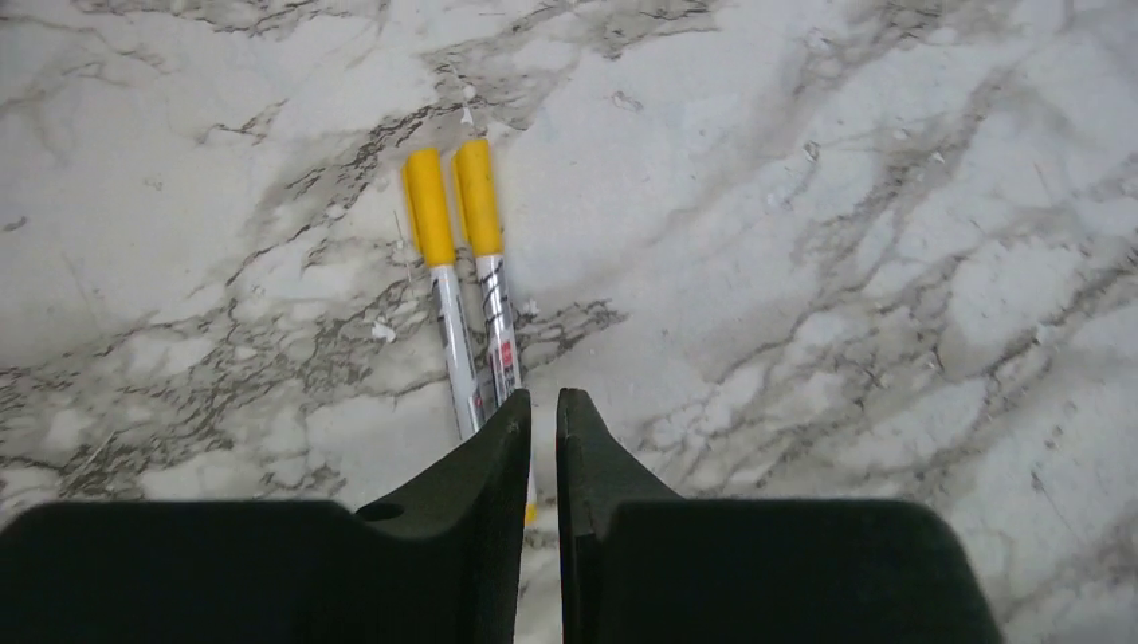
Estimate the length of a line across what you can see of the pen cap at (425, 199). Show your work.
Actual size ~ 4.1 cm
Endpoints: (418, 151), (436, 265)
Size in the image = sqrt((436 - 418)**2 + (265 - 151)**2) = 115 px
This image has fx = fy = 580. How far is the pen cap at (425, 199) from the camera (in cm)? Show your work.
Distance = focal length * actual size / size in the image = 580 * 4.1 / 115 = 20.7 cm
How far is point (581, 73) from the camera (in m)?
0.223
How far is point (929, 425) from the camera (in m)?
0.247
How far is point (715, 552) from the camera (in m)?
0.033
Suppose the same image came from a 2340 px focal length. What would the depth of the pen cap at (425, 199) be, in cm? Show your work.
Distance = focal length * actual size / size in the image = 2340 * 4.1 / 115 = 83.4 cm
